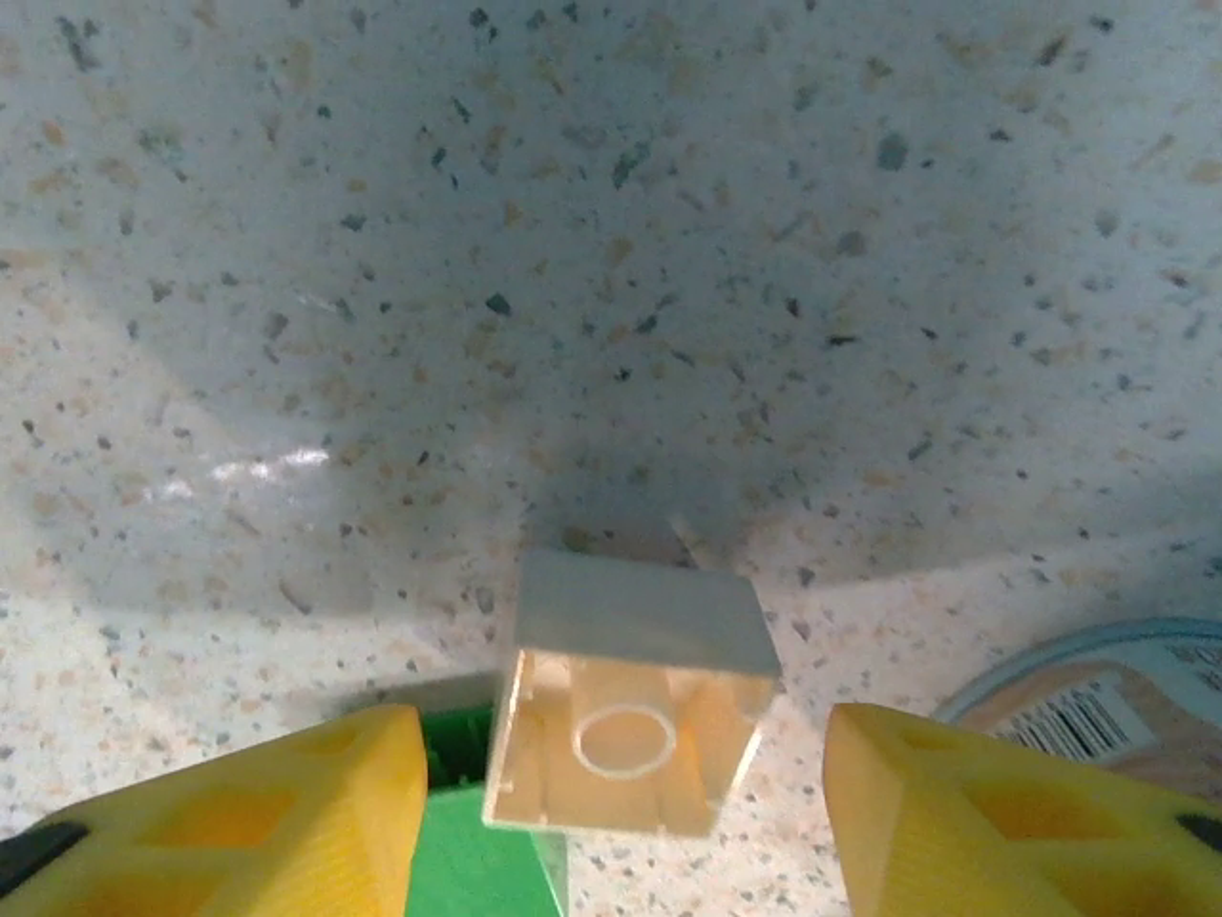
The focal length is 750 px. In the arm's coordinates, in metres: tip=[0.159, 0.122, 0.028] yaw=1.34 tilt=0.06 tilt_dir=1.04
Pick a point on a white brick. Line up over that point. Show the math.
White brick: pixel (631, 703)
Spot straight below the gripper: (624, 733)
Error right in the picture ≈ 0.001 m
Error up in the picture ≈ 0.006 m
Picture right, in the arm's axes = (cos(yaw), sin(yaw)) = (cos(1.34), sin(1.34)) = (0.229, 0.973)
Picture up, in the arm's axes = (-sin(yaw), cos(yaw)) = (-0.973, 0.229)
Move = error right × picture right + error up × picture up = 0.001 × (0.229, 0.973) + 0.006 × (-0.973, 0.229) = (-0.006, 0.002) m
Goal = tip + move = (0.159, 0.122) + (-0.006, 0.002) = (0.153, 0.124) m
Length of the move = √((-0.006)² + 0.002²) = 0.006 m
Lined up before moving (within 0.02 m)? 0.006 < 0.02, so yes
